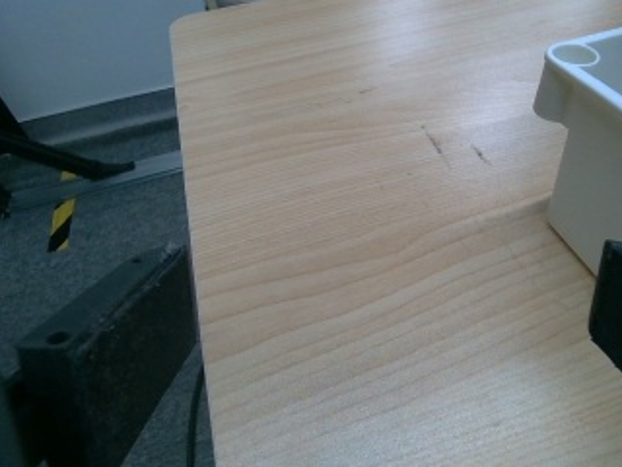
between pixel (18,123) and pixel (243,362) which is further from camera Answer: pixel (18,123)
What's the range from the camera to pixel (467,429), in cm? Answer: 14
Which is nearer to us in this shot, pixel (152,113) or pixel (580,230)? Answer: pixel (580,230)
